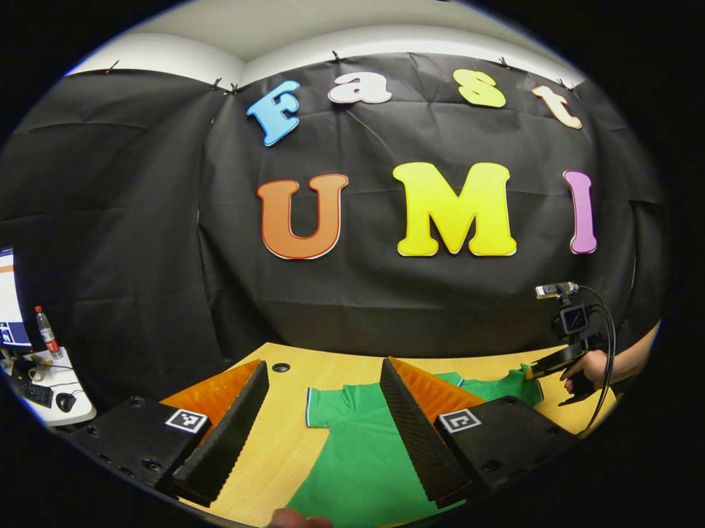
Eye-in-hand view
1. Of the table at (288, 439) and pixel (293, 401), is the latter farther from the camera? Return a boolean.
true
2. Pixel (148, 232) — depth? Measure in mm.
Estimated at 545 millimeters.
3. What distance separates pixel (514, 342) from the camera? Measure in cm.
Around 57.2 centimeters.
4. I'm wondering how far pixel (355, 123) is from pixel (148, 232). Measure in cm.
They're about 79.6 centimeters apart.
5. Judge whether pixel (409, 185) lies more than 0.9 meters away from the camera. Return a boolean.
false
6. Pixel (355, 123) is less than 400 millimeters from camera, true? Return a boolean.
false
